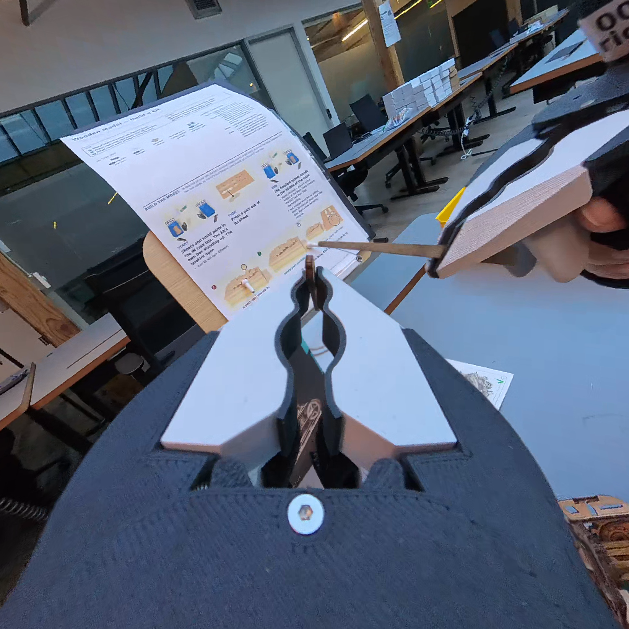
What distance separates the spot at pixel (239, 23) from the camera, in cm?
386 centimeters
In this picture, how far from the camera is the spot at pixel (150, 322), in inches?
48 inches
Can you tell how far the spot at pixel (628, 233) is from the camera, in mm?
135 millimeters
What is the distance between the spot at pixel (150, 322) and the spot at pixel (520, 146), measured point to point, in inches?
51 inches
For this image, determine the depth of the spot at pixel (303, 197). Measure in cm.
51 centimeters
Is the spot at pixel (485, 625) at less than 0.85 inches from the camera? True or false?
false
